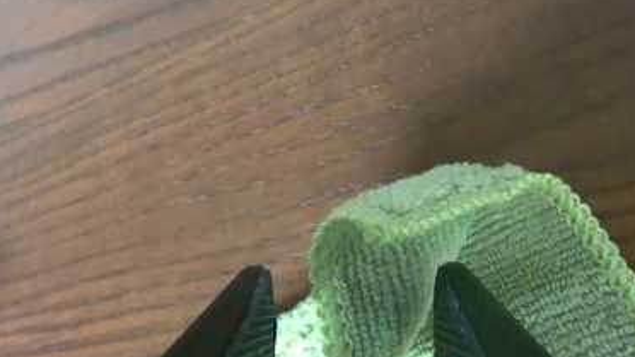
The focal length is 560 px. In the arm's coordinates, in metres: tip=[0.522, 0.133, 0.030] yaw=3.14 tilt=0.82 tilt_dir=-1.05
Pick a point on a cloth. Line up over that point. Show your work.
Cloth: at (501, 219)
Going straight down, the gripper lands at: (349, 306)
Error right in the image ~ 0.020 m
Error up in the image ~ 0.016 m
Image right, in the arm's axes = (cos(yaw), sin(yaw)) = (cos(3.14), sin(3.14)) = (-1.000, 0.002)
Image up, in the arm's axes = (-sin(yaw), cos(yaw)) = (-0.002, -1.000)
Move = error right * image right + error up * image up = 0.020 * (-1.000, 0.002) + 0.016 * (-0.002, -1.000) = (-0.020, -0.016) m
Goal = tip + move = (0.522, 0.133) + (-0.020, -0.016) = (0.502, 0.117) m
Distance to move = sqrt((-0.020)**2 + (-0.016)**2) = 0.026 m
Already lined up (within 0.02 m)? 0.026 >= 0.02, so no
